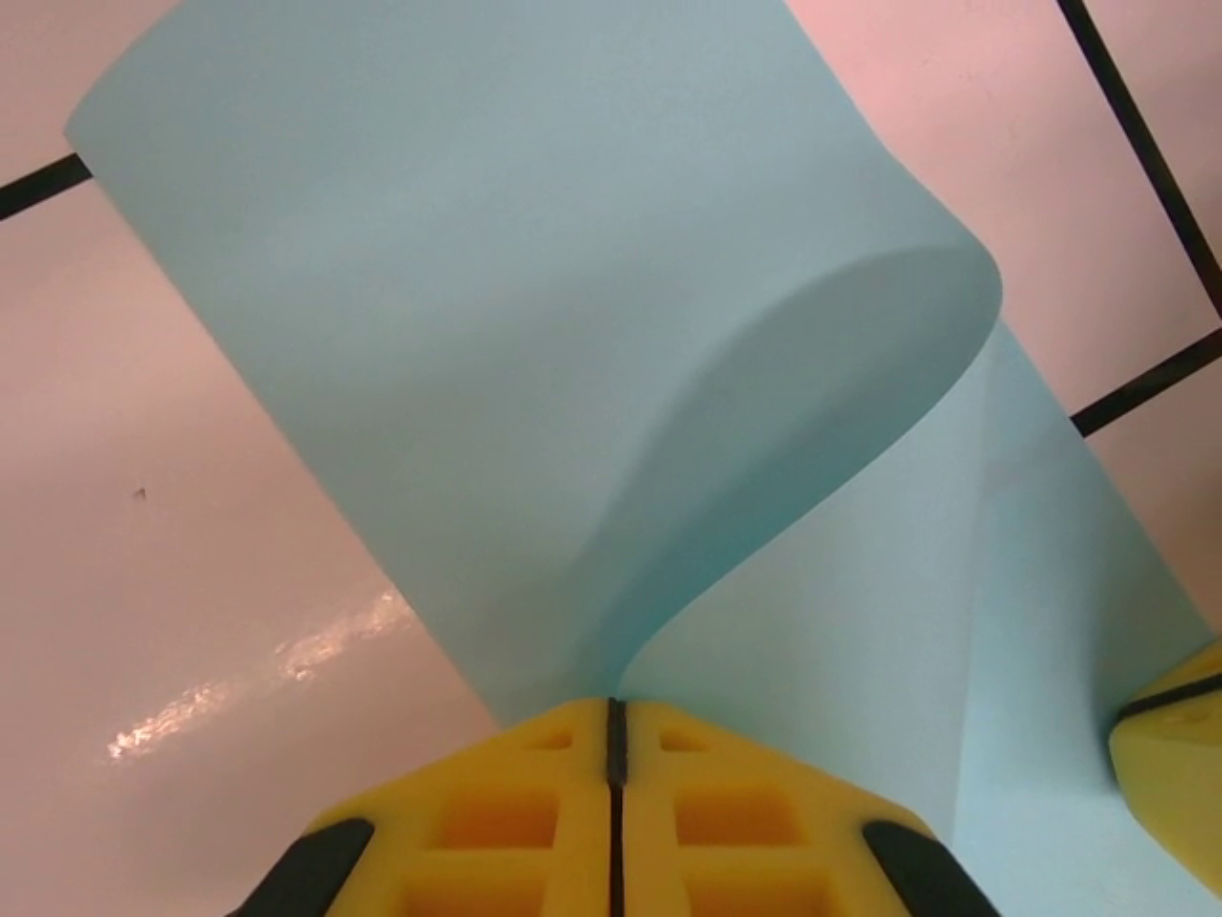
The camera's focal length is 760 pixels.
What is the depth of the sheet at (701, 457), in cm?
11.2
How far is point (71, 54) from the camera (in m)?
0.101
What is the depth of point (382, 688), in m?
0.104
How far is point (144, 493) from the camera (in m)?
0.102
